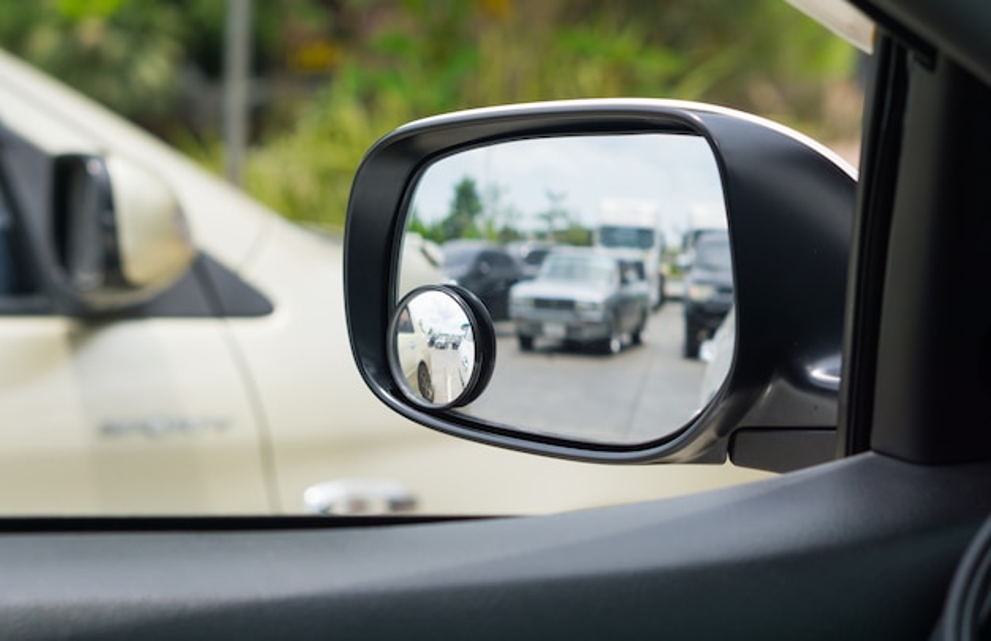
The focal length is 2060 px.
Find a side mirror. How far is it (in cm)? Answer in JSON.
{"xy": [616, 328], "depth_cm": 86.0}
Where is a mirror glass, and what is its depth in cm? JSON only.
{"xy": [586, 276], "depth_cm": 86.8}
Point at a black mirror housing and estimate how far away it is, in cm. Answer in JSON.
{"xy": [763, 242], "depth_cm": 79.5}
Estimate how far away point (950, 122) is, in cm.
75.1
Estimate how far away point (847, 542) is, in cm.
79.6
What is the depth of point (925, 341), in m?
0.77
